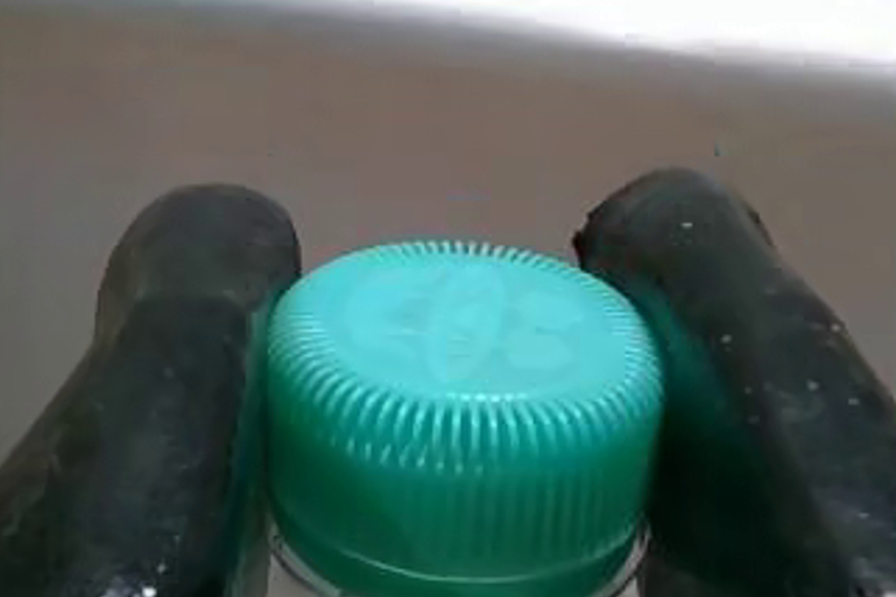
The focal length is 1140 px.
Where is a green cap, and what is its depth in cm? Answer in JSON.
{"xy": [464, 389], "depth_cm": 7.3}
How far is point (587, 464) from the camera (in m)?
0.071
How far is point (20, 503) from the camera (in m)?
0.062
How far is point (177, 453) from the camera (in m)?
0.064
